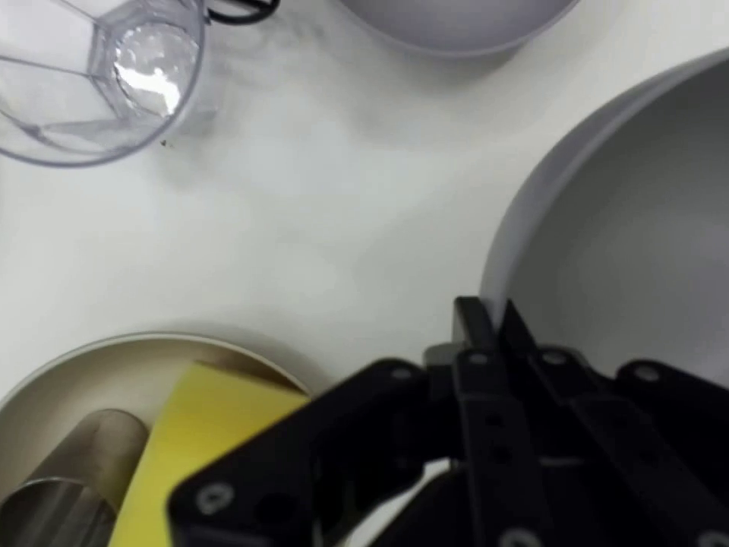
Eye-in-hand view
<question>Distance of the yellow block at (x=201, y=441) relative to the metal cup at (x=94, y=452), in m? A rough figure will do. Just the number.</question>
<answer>0.10</answer>
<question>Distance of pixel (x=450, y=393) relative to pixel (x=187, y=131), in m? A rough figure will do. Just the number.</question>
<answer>0.27</answer>
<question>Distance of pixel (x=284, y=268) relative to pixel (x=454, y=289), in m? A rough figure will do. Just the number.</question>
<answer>0.11</answer>
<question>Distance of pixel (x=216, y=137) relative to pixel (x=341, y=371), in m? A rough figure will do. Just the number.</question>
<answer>0.17</answer>
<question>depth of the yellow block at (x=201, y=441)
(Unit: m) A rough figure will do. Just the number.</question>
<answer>0.25</answer>
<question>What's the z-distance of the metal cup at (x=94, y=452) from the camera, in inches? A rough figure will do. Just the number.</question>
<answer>12</answer>
